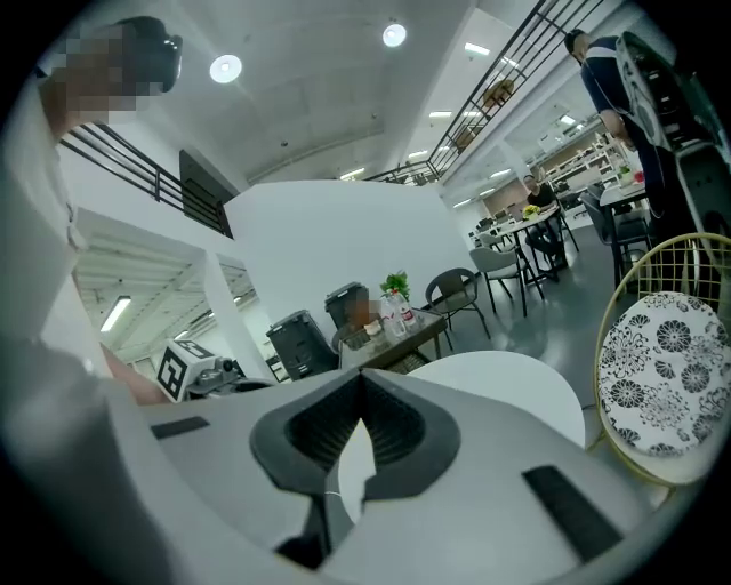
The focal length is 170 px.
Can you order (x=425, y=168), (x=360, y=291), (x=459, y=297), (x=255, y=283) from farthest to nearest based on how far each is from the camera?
(x=425, y=168)
(x=255, y=283)
(x=360, y=291)
(x=459, y=297)

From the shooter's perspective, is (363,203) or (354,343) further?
(363,203)

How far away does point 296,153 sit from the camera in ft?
15.505

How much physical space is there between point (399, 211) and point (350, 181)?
3.619ft

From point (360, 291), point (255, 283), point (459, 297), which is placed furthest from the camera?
point (255, 283)

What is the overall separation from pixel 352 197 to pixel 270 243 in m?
1.686

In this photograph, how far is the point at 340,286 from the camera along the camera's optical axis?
9.152 feet

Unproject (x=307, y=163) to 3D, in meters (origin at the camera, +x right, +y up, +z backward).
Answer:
(-2.037, 4.429, -5.200)

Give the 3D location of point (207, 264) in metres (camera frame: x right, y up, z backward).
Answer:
(-2.063, 0.314, -1.784)

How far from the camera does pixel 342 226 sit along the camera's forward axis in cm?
287.1

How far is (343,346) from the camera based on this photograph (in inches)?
48.45

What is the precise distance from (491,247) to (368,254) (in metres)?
2.024

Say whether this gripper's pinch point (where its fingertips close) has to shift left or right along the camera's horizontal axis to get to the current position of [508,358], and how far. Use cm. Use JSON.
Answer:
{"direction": "right", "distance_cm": 36.8}

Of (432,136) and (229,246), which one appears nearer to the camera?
(229,246)

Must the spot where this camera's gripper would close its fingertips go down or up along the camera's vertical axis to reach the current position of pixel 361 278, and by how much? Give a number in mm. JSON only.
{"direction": "up", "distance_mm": 223}

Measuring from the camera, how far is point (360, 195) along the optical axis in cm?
295.0

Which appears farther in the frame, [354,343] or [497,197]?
[497,197]

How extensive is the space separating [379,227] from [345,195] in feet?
2.869

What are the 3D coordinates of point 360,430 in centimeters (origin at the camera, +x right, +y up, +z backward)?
(-1.3, -37.0, -37.7)

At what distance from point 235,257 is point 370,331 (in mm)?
2714

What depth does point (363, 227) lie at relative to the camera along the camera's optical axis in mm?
2910

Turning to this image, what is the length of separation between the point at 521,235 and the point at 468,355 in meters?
4.580

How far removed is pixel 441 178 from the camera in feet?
15.452

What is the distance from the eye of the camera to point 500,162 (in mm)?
3782

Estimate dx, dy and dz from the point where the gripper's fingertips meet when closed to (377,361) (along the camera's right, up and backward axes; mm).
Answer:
(68, -308, -706)

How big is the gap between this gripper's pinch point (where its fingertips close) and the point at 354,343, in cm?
114.8

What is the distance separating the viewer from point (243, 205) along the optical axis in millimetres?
2711
